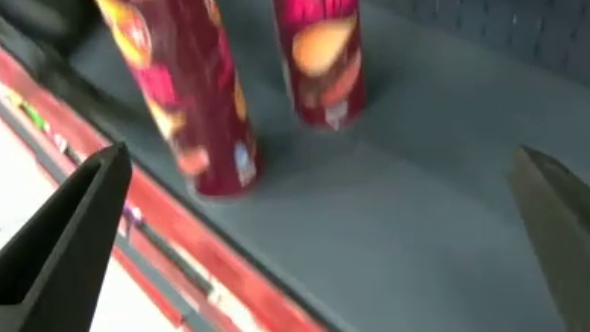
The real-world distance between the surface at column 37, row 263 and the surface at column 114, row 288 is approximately 137.9 cm.
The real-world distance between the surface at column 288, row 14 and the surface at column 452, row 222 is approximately 17.8 cm.
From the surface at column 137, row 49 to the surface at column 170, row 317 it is 110.5 cm.
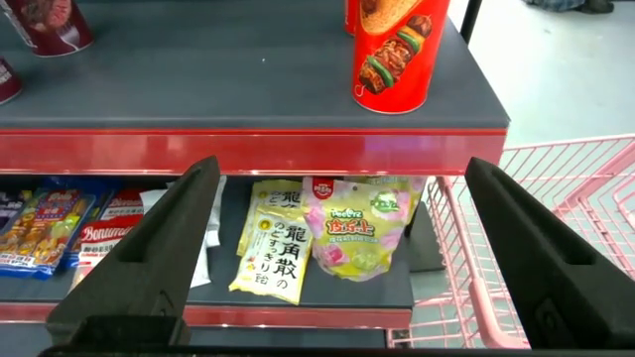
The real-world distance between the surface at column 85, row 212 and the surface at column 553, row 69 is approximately 257.1 cm.
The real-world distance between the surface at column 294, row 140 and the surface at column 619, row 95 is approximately 247.9 cm.
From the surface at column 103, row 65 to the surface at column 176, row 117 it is 14.7 cm.
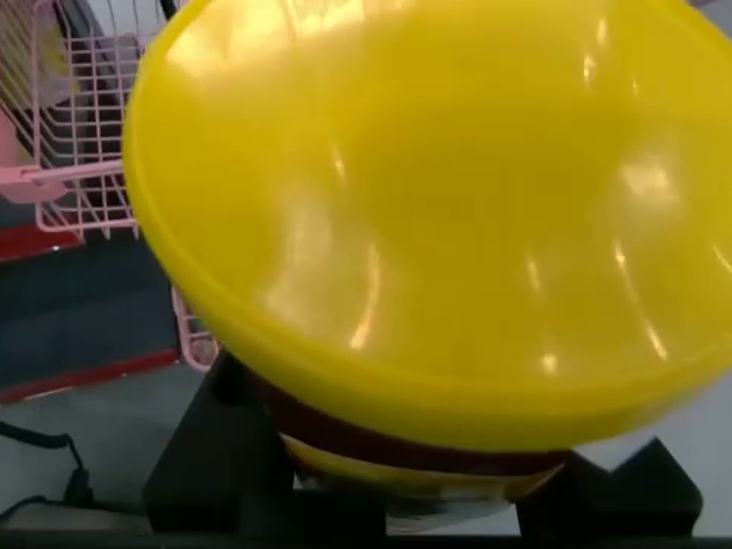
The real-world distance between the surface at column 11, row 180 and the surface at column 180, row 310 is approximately 62.3 cm.
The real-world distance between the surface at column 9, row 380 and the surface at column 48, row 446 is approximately 14.5 cm.
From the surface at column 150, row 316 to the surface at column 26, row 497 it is 39.4 cm.
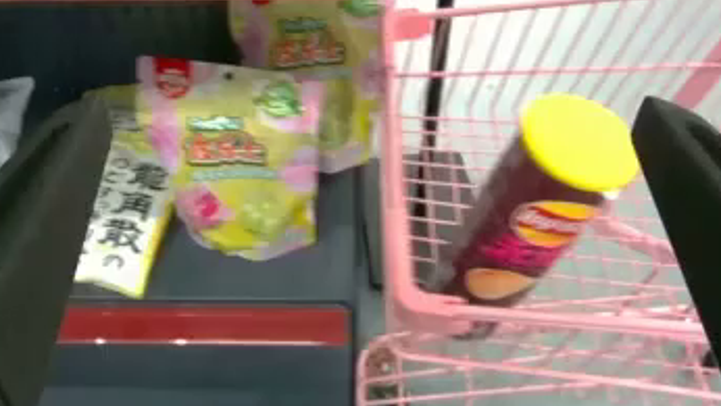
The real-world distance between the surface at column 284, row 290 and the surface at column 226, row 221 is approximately 8.8 cm.
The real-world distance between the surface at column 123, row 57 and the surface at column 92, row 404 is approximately 52.9 cm.
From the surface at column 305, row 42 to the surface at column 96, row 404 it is 64.8 cm.
